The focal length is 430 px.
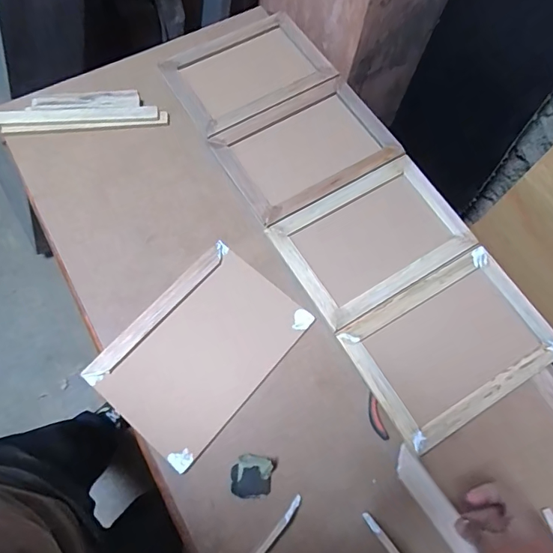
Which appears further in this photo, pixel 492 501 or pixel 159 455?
pixel 159 455

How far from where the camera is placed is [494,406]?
653mm

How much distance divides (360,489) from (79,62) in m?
1.060

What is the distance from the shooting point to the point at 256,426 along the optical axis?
631 mm

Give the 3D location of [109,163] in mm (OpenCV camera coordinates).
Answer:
(-300, -203, 778)

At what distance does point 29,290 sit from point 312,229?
3.764 feet

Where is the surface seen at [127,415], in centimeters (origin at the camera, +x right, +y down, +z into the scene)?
(-21.6, 20.2, 62.5)

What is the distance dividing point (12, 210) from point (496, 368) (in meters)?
1.622

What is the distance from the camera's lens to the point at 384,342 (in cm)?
66.1

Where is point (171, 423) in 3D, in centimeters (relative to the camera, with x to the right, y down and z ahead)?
(-15.2, 21.4, 62.4)

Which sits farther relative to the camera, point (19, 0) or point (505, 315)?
point (19, 0)

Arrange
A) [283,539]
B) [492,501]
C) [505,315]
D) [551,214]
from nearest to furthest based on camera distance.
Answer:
[492,501], [283,539], [505,315], [551,214]

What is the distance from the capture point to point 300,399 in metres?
0.645

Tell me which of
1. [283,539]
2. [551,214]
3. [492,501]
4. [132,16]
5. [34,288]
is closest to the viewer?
[492,501]

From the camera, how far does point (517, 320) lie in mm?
683

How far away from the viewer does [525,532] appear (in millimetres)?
400

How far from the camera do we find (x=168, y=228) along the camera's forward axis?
732mm

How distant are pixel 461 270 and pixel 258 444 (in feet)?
1.396

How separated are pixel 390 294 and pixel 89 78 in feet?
2.291

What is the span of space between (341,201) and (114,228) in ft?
1.280

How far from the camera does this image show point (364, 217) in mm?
749

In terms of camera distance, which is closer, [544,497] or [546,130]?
[544,497]

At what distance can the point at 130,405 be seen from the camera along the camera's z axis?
2.067ft
